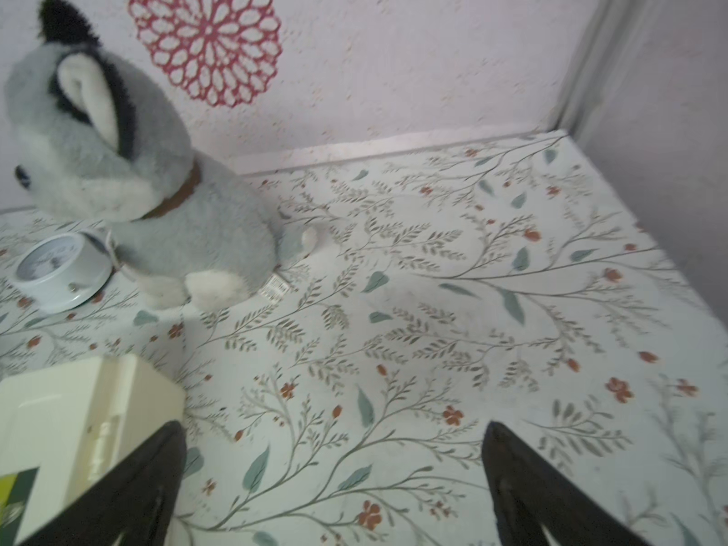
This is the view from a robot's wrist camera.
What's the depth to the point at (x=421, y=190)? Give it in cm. 39.7
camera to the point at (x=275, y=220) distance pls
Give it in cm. 31.3
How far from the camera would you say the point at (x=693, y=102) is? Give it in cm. 32.5
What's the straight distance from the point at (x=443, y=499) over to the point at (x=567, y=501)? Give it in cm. 18.3
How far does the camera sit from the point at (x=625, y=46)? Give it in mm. 369
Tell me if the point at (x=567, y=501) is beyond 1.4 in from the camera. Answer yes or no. yes
